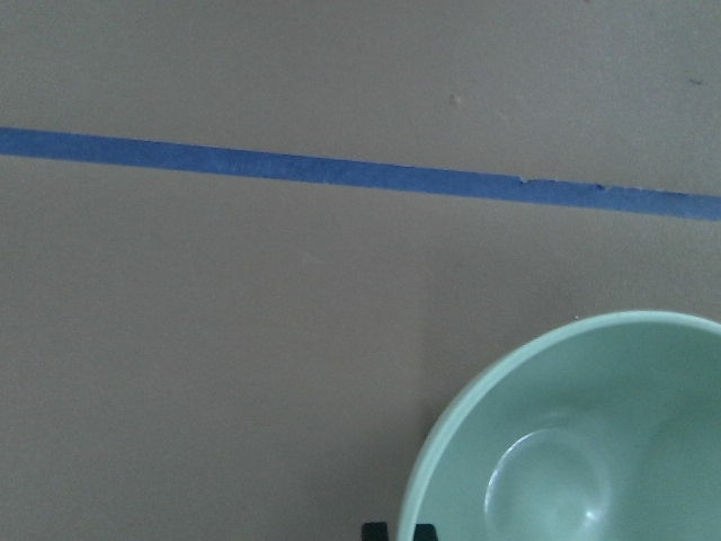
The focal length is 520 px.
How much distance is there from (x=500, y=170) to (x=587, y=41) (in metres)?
0.07

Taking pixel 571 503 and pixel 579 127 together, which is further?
pixel 579 127

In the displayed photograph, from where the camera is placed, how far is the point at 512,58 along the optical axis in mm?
207

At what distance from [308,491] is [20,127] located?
16.3cm

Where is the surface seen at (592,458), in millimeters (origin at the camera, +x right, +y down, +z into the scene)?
(81, 65, 185)

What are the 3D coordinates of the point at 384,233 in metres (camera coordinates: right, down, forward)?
(0.009, -0.015, 0.194)

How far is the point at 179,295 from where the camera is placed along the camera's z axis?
18.4 centimetres

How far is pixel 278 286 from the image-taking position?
0.19 meters

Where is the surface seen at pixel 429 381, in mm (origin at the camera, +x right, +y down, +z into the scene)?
(25, 39, 189)

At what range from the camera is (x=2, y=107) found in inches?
7.30

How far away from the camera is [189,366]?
18.2 cm

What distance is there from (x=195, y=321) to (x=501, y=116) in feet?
0.45

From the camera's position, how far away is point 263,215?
190 millimetres

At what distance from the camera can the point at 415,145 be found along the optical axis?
199 mm

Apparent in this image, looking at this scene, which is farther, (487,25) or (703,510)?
(487,25)

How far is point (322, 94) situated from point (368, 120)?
2.0 cm

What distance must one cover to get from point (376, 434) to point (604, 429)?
0.08 metres

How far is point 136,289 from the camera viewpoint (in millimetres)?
183

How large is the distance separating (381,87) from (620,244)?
0.361 feet

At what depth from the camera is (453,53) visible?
205mm
